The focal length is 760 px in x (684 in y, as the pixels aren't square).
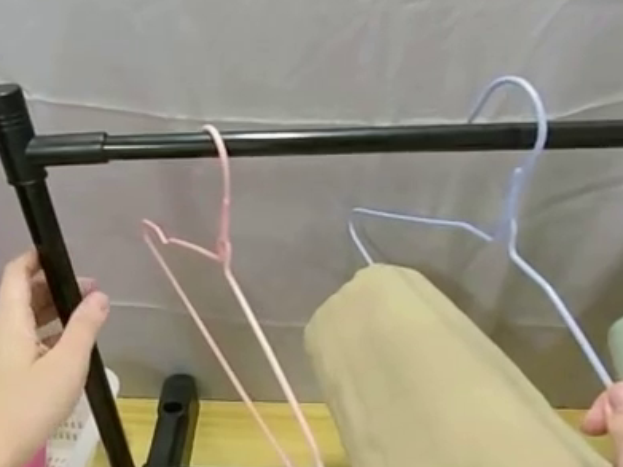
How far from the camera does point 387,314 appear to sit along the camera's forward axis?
1.817 ft

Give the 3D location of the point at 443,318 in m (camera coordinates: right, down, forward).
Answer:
(0.089, 0.065, 0.534)

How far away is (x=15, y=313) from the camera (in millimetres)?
422

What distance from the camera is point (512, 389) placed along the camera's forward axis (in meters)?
0.471

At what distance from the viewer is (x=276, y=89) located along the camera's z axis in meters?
0.617

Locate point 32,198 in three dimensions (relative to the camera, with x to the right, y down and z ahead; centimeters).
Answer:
(-16.5, -2.3, 43.7)

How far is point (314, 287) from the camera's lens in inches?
29.54

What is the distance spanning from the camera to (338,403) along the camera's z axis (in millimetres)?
555

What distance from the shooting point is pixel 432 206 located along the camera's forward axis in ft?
2.260

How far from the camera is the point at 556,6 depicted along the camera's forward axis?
58.7 centimetres

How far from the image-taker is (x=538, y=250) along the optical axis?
715 millimetres
